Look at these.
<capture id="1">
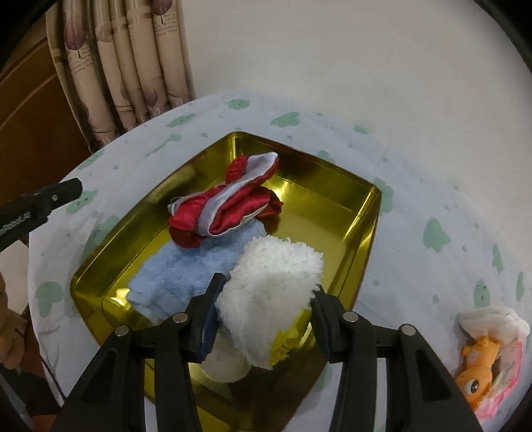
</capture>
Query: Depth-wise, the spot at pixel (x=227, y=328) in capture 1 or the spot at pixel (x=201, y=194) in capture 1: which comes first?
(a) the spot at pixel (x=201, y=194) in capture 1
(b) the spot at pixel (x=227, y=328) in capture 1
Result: (b)
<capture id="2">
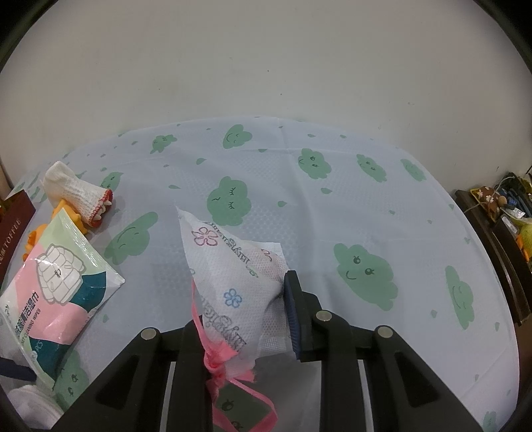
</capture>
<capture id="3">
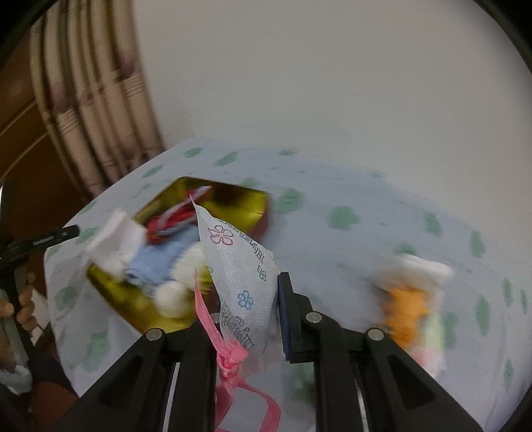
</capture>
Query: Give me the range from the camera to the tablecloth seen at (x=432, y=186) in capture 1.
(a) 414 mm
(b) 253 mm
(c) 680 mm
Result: (b)
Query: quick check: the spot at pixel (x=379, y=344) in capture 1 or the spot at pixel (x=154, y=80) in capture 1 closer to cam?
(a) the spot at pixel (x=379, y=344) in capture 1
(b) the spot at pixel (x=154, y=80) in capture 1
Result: (a)
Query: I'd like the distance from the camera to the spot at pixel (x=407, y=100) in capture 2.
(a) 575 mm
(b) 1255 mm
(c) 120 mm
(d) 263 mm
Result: (d)
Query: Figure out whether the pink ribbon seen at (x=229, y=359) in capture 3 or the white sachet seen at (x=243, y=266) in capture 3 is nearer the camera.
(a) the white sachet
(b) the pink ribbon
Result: (b)
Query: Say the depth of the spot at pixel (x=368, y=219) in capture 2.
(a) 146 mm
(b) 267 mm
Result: (a)
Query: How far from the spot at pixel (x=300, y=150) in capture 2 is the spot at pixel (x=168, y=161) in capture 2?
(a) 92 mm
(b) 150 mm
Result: (b)
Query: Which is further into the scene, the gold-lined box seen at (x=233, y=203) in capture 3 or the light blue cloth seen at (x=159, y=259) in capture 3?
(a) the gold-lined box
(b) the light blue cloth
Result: (a)
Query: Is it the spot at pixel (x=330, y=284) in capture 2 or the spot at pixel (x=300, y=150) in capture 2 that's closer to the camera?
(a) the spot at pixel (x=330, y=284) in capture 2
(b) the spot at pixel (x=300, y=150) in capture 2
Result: (a)
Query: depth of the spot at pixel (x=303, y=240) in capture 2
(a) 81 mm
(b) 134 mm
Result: (b)
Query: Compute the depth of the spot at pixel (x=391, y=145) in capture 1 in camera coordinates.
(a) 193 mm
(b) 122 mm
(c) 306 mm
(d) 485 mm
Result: (c)
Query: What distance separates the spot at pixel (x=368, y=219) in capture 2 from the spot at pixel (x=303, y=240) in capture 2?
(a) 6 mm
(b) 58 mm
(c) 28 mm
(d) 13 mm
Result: (b)
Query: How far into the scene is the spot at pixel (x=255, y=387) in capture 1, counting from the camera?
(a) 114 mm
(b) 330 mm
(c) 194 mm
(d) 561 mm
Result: (a)
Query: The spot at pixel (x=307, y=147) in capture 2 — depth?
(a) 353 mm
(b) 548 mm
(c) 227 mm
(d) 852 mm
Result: (c)
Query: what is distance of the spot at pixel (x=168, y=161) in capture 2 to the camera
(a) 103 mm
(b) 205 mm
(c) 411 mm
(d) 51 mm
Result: (b)
